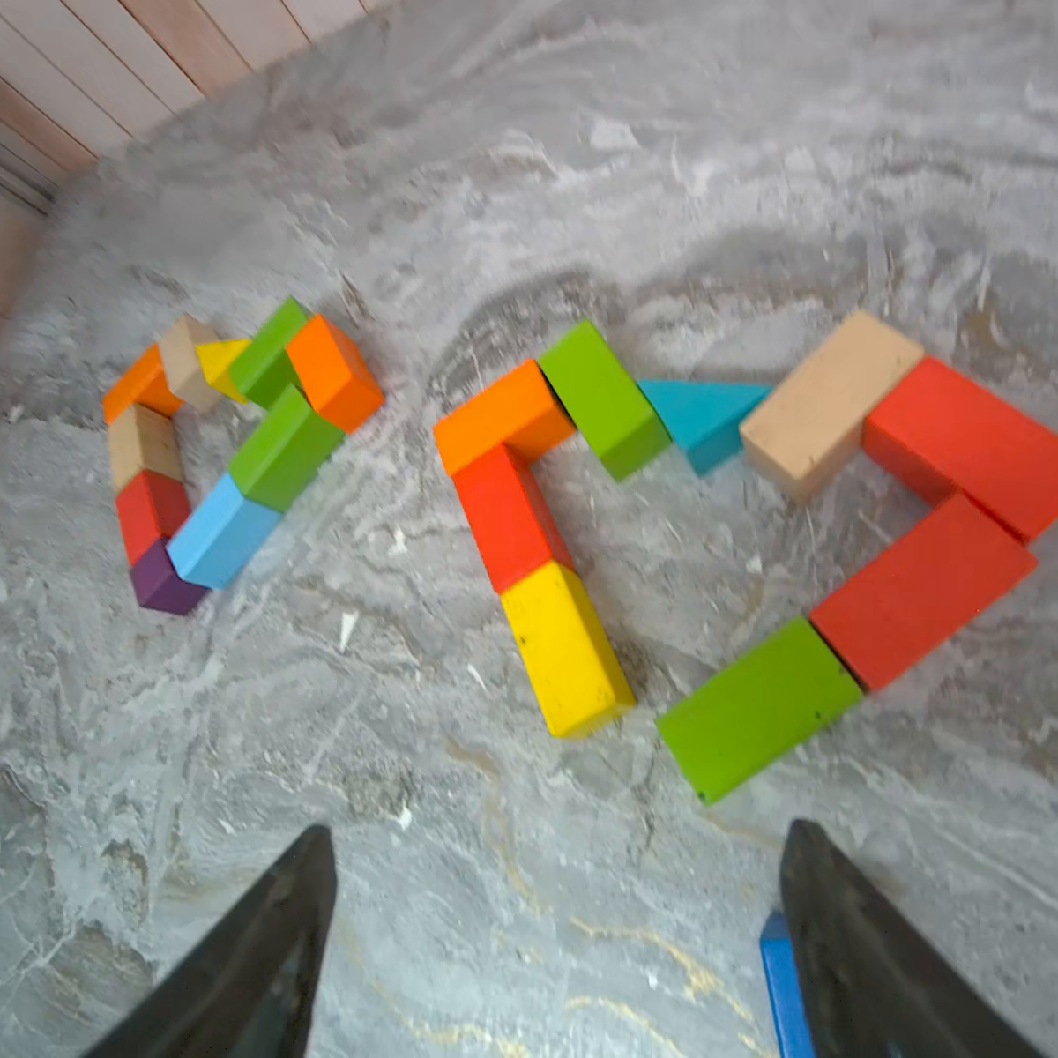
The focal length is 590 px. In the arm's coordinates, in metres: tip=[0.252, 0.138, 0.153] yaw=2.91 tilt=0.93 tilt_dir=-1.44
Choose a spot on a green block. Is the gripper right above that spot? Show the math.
Green block: pixel (782, 692)
Spot straight below the gripper: (731, 814)
Offset right in the picture ≈ 0.024 m
Offset up in the picture ≈ 0.036 m
Picture right, in the arm's axes = (cos(yaw), sin(yaw)) = (cos(2.91), sin(2.91)) = (-0.973, 0.230)
Picture up, in the arm's axes = (-sin(yaw), cos(yaw)) = (-0.230, -0.973)
Move = offset right × picture right + offset up × picture up = 0.024 × (-0.973, 0.230) + 0.036 × (-0.230, -0.973) = (-0.032, -0.030) m
Goal = tip + move = (0.252, 0.138) + (-0.032, -0.030) = (0.220, 0.108) m
Length of the move = √((-0.032)² + (-0.030)²) = 0.044 m
Lined up (within 0.02 m)? 0.044 ≥ 0.02, so no
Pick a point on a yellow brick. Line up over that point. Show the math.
Yellow brick: pixel (576, 677)
Spot straight below the gripper: (731, 814)
Offset right in the picture ≈ -0.048 m
Offset up in the picture ≈ 0.044 m
Picture right, in the arm's axes = (cos(yaw), sin(yaw)) = (cos(2.91), sin(2.91)) = (-0.973, 0.230)
Picture up, in the arm's axes = (-sin(yaw), cos(yaw)) = (-0.230, -0.973)
Move = offset right × picture right + offset up × picture up = -0.048 × (-0.973, 0.230) + 0.044 × (-0.230, -0.973) = (0.037, -0.054) m
Goal = tip + move = (0.252, 0.138) + (0.037, -0.054) = (0.289, 0.084) m
Length of the move = √(0.037² + (-0.054)²) = 0.065 m
Already lined up (within 0.02 m)? 0.065 ≥ 0.02, so no
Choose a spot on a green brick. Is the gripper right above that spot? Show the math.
Green brick: pixel (282, 453)
Spot straight below the gripper: (731, 814)
Offset right in the picture ≈ -0.226 m
Offset up in the picture ≈ 0.168 m
Picture right, in the arm's axes = (cos(yaw), sin(yaw)) = (cos(2.91), sin(2.91)) = (-0.973, 0.230)
Picture up, in the arm's axes = (-sin(yaw), cos(yaw)) = (-0.230, -0.973)
Move = offset right × picture right + offset up × picture up = -0.226 × (-0.973, 0.230) + 0.168 × (-0.230, -0.973) = (0.181, -0.215) m
Goal = tip + move = (0.252, 0.138) + (0.181, -0.215) = (0.433, -0.077) m
Length of the move = √(0.181² + (-0.215)²) = 0.281 m
Lined up (within 0.02 m)? 0.281 ≥ 0.02, so no
